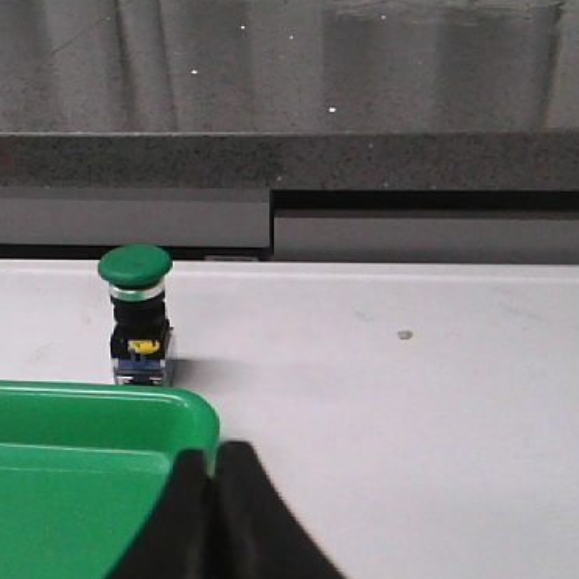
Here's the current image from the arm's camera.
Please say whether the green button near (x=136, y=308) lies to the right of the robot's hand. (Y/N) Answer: N
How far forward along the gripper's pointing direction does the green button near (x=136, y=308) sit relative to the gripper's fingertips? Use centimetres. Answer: 26.8 cm more.
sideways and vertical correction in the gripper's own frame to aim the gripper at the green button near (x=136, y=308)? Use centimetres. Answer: Move 4.1 cm to the left and 7.4 cm down.
